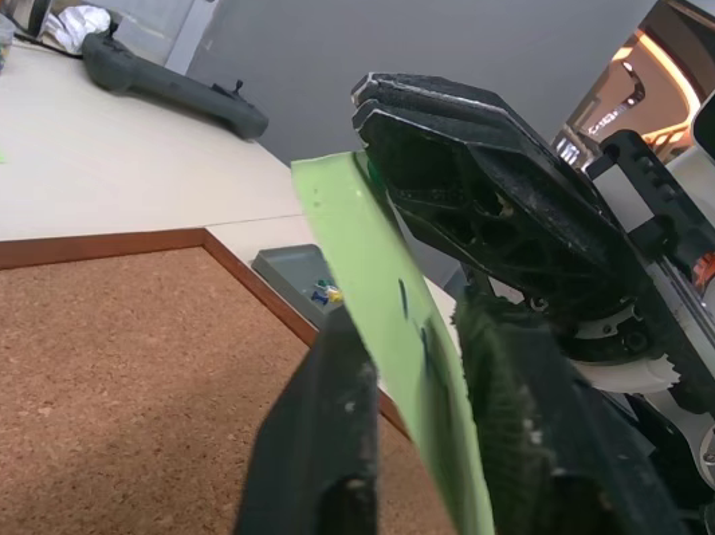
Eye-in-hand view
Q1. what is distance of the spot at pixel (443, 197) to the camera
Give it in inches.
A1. 3.9

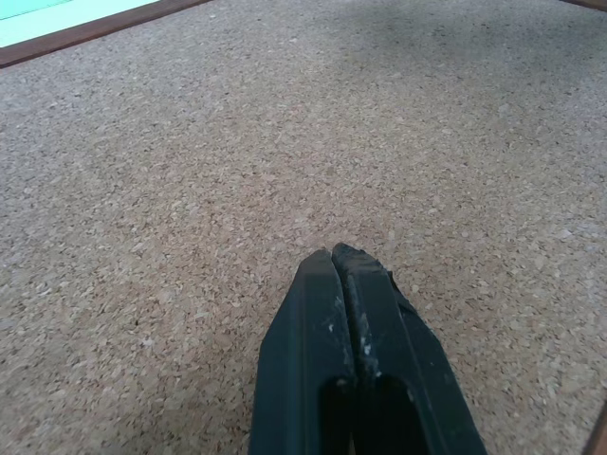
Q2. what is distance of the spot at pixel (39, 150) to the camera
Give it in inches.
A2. 5.6

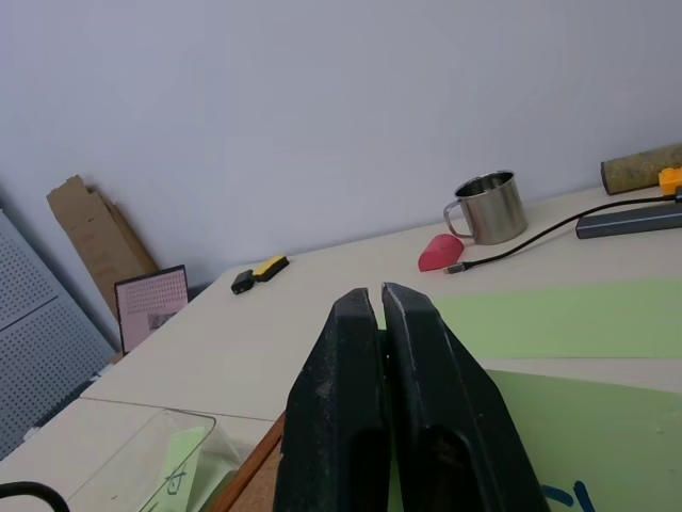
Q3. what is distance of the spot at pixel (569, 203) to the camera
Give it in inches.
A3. 21.0

